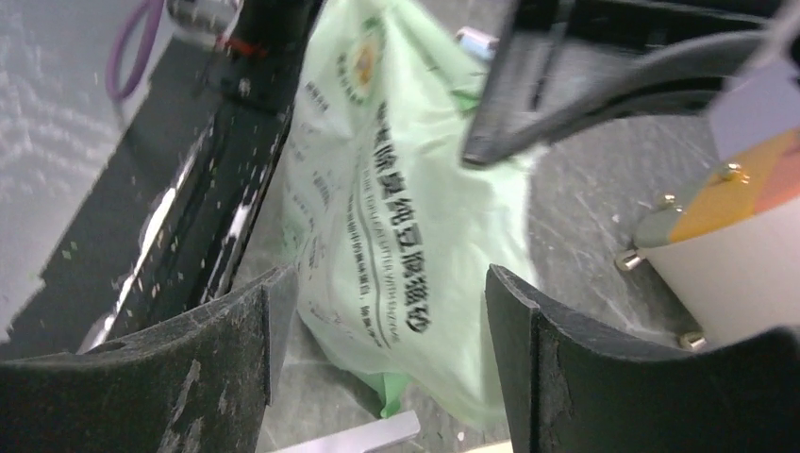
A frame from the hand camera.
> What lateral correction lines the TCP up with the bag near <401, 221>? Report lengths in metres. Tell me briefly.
Best guess: 0.003 m to the right.
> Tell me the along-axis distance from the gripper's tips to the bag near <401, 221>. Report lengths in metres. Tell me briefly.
0.041 m along the approach axis.
